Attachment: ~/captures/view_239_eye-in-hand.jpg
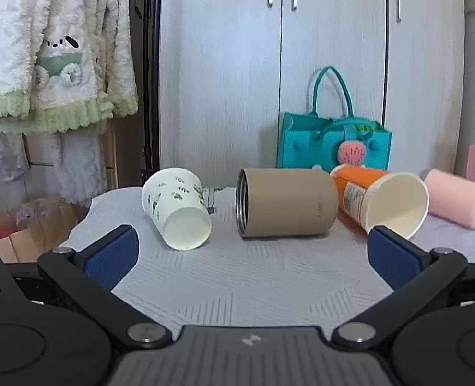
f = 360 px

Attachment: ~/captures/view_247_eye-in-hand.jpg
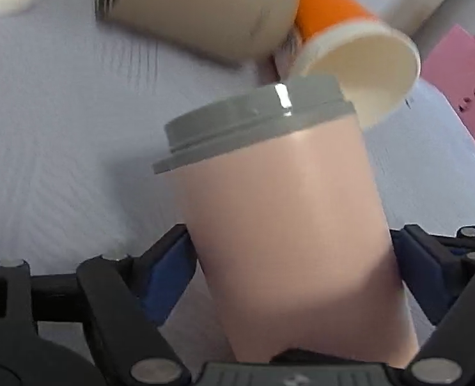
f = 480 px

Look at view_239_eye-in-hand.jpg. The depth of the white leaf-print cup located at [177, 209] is 33.4 centimeters.
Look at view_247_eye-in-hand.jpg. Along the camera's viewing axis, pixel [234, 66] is 28.0 centimeters out.
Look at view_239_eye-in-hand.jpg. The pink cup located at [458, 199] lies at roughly 39.7 centimeters from the camera.
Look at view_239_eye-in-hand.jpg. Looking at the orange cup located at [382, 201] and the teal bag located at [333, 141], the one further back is the teal bag.
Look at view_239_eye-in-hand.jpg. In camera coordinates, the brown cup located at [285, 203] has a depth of 35.3 centimeters.
